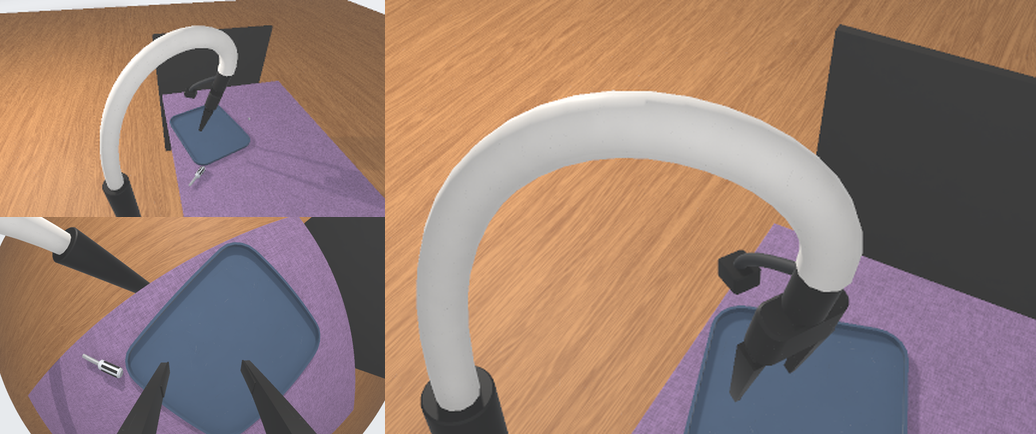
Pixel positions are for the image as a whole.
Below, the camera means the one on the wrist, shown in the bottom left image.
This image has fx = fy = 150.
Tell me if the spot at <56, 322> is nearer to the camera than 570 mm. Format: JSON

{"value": false}

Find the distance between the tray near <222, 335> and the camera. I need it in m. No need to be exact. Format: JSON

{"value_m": 0.22}

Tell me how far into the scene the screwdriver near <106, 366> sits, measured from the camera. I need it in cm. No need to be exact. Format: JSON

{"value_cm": 21}

